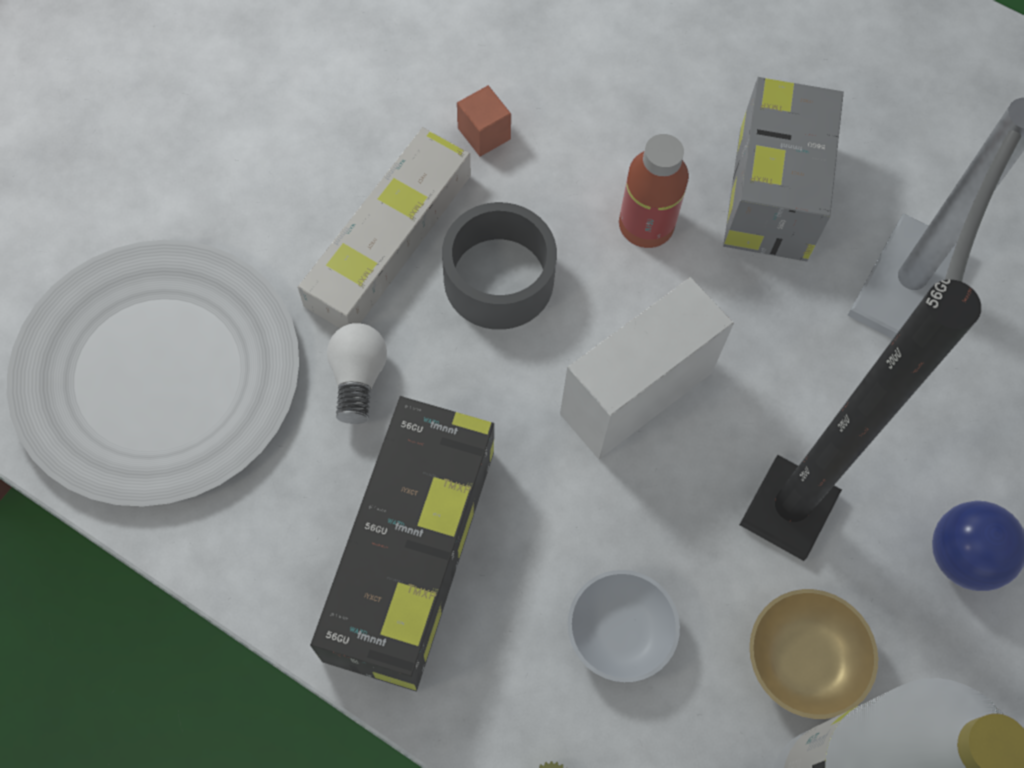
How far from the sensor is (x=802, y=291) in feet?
3.382

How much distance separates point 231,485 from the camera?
37.68 inches

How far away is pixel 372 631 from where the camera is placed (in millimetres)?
847

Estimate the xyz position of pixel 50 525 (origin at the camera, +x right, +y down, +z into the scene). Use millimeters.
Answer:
(-674, 207, 1805)

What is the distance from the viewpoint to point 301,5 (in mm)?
1131

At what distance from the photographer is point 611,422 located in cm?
89.9

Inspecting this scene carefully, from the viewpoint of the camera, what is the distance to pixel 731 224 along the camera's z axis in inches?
39.74

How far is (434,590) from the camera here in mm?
859

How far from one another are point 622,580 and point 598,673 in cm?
7.3

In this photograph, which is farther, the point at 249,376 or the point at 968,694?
the point at 249,376

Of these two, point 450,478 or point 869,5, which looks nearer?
point 450,478

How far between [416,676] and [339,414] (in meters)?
0.209

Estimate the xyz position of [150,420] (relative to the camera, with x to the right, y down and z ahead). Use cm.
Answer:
(-28.4, 2.9, 97.1)

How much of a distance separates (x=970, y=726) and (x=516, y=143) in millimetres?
648

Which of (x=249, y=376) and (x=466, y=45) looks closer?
(x=249, y=376)

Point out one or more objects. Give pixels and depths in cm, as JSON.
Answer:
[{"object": "bowl", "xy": [813, 653], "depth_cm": 91.3}, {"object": "bottle", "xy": [654, 192], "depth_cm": 96.7}]

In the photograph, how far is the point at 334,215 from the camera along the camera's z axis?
1.049 metres

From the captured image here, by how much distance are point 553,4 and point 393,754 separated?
41.01 inches
